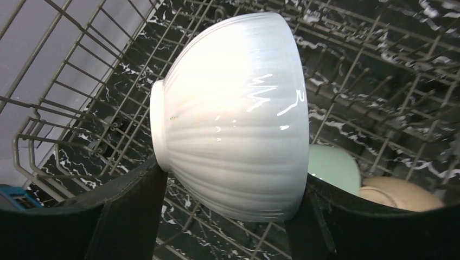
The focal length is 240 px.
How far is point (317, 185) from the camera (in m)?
0.09
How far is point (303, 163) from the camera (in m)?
0.09
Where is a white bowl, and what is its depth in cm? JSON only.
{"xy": [229, 108], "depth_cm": 8.7}
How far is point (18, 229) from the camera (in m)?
0.04
